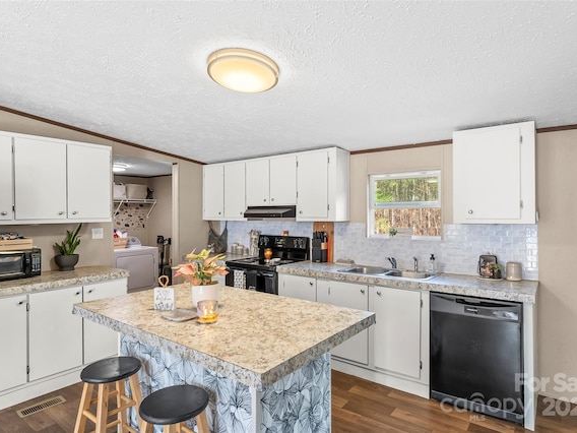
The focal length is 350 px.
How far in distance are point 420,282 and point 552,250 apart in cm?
113

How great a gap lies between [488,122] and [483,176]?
1.42 feet

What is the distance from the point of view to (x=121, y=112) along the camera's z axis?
10.4ft

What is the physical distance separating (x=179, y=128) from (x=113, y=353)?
2356mm

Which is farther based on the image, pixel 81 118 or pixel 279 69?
pixel 81 118

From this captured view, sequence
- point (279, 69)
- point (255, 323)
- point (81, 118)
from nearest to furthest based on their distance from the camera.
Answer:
point (255, 323)
point (279, 69)
point (81, 118)

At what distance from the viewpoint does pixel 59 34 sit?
1960 mm

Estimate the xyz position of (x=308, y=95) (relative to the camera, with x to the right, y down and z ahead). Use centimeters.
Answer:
(15, -88, 252)

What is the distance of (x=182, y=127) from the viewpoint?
11.6 feet

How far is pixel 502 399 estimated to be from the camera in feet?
8.17

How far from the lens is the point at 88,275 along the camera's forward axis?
3273 mm

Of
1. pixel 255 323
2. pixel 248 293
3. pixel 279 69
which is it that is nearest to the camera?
pixel 255 323

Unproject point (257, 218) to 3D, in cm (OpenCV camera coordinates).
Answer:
(-37, 2, 419)

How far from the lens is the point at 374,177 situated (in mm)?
3874

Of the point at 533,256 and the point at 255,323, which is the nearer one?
the point at 255,323

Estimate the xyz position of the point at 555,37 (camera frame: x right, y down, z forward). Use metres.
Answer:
(1.26, -0.85, 1.61)

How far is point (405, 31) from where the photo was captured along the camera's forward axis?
5.45 ft

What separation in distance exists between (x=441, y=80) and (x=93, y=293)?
11.2 feet

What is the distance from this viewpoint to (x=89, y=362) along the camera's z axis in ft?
10.8

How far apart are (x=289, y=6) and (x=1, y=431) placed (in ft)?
10.9

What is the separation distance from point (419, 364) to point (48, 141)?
386 centimetres

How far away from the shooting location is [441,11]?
1503 mm

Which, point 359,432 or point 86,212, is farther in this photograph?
point 86,212
